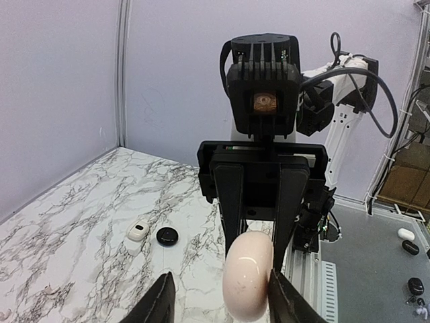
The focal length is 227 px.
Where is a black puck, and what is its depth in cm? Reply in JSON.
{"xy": [167, 235], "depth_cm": 48.4}
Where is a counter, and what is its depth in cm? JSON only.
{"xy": [80, 222], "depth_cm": 49.0}
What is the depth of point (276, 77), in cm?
9.9
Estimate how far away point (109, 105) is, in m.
0.814
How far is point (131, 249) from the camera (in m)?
0.452
